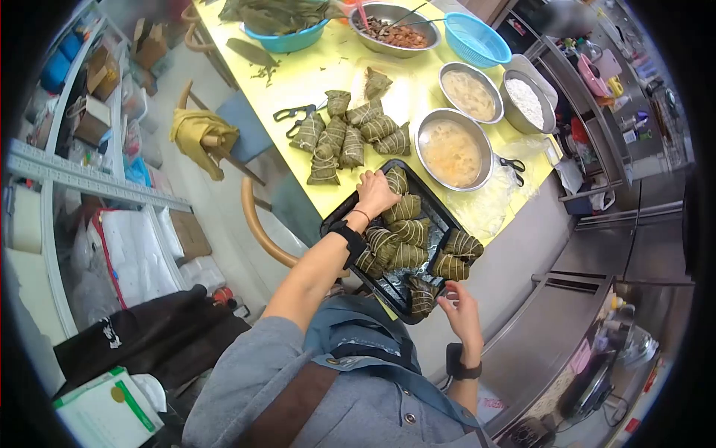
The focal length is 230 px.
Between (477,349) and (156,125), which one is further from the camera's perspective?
(156,125)

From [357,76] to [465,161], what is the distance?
413mm

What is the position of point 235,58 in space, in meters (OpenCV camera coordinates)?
(-0.423, -0.597, 0.589)

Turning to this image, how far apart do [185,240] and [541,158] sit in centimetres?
176.0

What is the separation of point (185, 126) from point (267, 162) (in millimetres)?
688

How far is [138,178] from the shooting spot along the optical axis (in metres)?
0.85

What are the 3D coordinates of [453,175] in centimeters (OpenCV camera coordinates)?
(26.4, -12.5, 55.0)

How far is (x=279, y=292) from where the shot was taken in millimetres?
287

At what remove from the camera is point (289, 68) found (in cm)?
59.8

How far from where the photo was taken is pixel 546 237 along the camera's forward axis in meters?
1.29

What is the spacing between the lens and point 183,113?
1.970 ft

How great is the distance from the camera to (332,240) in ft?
1.23

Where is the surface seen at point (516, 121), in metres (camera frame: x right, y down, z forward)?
(0.627, -0.391, 0.644)

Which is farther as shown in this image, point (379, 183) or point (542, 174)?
point (542, 174)

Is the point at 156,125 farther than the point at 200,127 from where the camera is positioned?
Yes

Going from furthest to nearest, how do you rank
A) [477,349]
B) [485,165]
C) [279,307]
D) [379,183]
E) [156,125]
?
[156,125] > [485,165] > [379,183] > [477,349] > [279,307]

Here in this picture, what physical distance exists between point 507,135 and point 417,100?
0.37 meters

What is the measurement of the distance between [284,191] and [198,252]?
0.75 meters

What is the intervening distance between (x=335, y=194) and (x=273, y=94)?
1.228ft

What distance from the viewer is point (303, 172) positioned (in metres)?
0.56

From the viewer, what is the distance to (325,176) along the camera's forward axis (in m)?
0.54

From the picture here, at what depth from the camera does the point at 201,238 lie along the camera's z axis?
48.59 inches

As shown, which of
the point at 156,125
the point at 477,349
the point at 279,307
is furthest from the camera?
the point at 156,125
